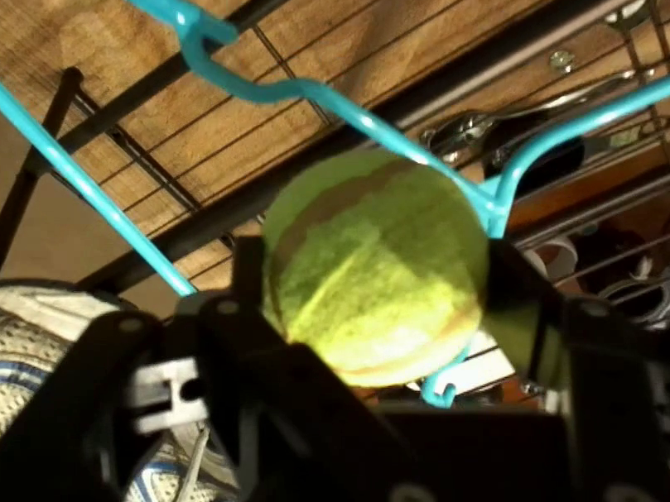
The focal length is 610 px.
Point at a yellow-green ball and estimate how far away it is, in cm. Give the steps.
Pixel: (375, 260)
Opposite edges: (375, 150), (375, 386)
Span in pixels = 386 - 150 = 236 px
Real span: about 6.0 cm
Depth = focal length * real span / span in pixels = 610 * 6.0 / 236 = 15.5 cm
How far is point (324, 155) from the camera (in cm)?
23.1
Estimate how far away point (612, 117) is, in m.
0.218
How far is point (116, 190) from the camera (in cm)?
64.3
